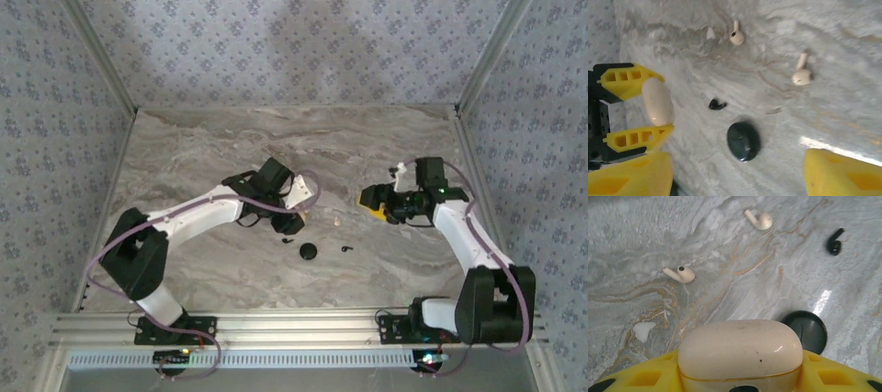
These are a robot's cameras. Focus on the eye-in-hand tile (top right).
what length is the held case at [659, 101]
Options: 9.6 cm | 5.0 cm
5.0 cm

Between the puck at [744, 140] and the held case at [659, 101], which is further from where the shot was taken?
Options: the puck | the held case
the puck

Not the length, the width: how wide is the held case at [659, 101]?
2.6 cm

